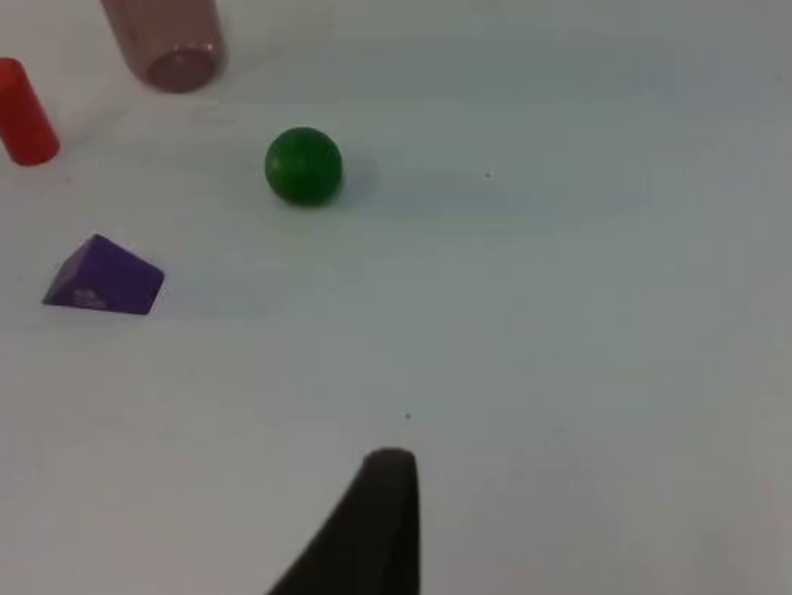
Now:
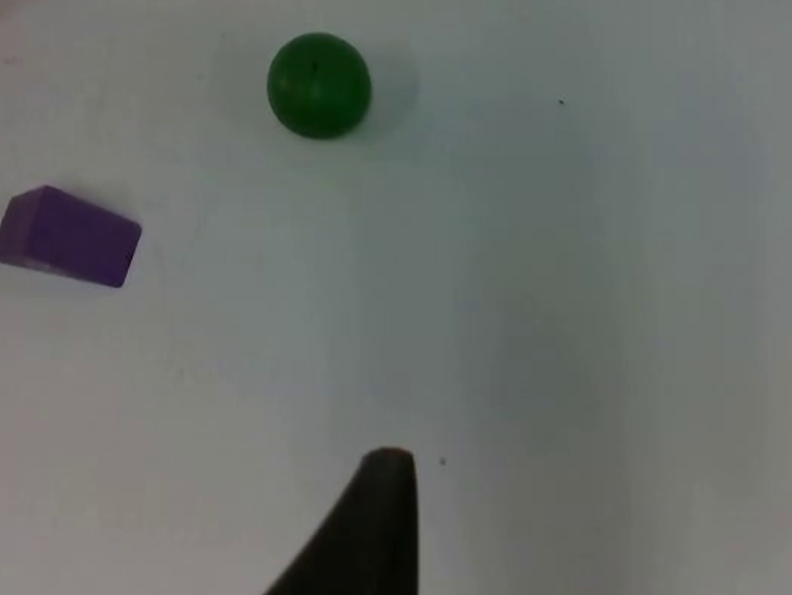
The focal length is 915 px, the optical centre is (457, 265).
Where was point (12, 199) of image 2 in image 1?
[65, 263]
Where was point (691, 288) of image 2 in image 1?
[601, 283]
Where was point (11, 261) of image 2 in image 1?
[63, 302]
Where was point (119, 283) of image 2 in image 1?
[146, 312]
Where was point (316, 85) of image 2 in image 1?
[301, 156]
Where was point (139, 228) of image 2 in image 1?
[162, 274]
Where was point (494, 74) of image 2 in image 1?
[438, 160]
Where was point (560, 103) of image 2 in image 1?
[490, 175]
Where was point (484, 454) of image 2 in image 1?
[441, 407]
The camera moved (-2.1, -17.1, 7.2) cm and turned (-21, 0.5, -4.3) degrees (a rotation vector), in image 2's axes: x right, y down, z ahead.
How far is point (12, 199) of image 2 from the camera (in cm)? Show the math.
In image 1: (65, 263)
Lens distortion: small
Without the rotation = (65, 263) rotated by (21, -0.5, 4.3) degrees = (39, -123)
Disparity in y = -123 − 199 = -322 px
Pixels from centre = -123 − 265 = -388 px
Depth = (focal length × move down − pixels from centre × move ahead) / disparity = (915 × (-17.1) − (-388) × 7.2) / (-322) = (-15646.5 − (-2793.6)) / (-322) = -12852.9 / (-322) = 39.9 cm
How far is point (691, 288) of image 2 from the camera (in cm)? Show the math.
In image 1: (601, 283)
Lens distortion: small
Without the rotation = (601, 283) rotated by (21, -0.5, 4.3) degrees = (613, -54)
Disparity in y = -54 − 288 = -342 px
Pixels from centre = -54 − 265 = -319 px
Depth = (focal length × move down − pixels from centre × move ahead) / disparity = (915 × (-17.1) − (-319) × 7.2) / (-342) = (-15646.5 − (-2296.8)) / (-342) = -13349.7 / (-342) = 39.0 cm
